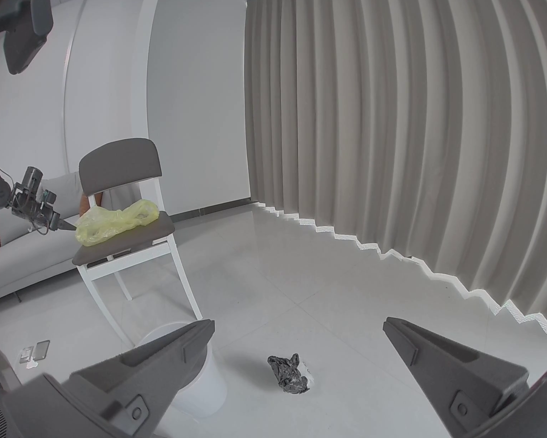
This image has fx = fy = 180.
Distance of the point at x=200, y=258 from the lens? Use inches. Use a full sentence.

In this image, the depth of the point at x=200, y=258 is roughly 50.3 inches.

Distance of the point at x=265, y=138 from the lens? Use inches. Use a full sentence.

In this image, the depth of the point at x=265, y=138 is roughly 77.2 inches.

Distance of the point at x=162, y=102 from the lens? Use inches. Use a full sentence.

In this image, the depth of the point at x=162, y=102 is roughly 66.0 inches.

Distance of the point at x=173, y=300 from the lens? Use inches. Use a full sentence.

In this image, the depth of the point at x=173, y=300 is roughly 34.1 inches.

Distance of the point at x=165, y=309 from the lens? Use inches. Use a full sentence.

In this image, the depth of the point at x=165, y=309 is roughly 31.9 inches.

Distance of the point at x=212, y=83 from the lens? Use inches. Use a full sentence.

In this image, the depth of the point at x=212, y=83 is roughly 73.9 inches.

